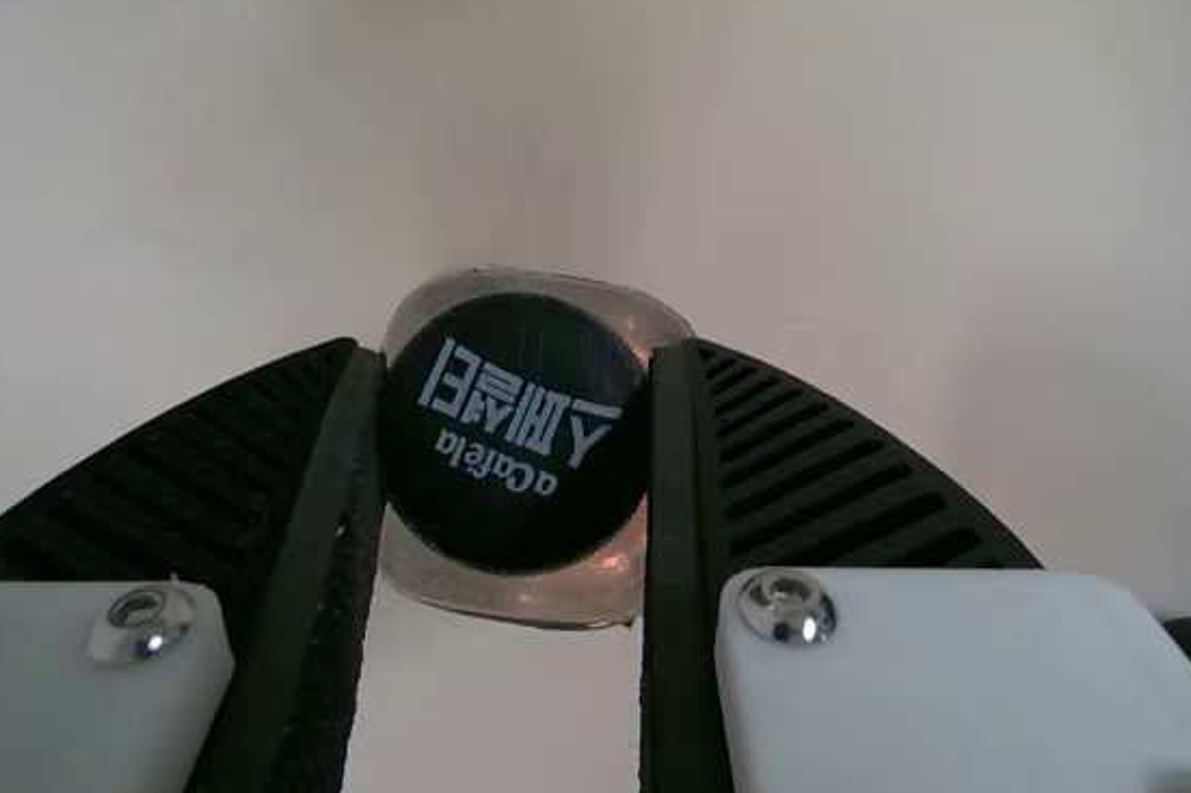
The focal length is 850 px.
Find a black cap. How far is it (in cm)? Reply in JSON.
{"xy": [517, 396], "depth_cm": 11.5}
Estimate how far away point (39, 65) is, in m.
0.34
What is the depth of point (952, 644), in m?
0.06
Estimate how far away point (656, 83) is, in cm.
31.5
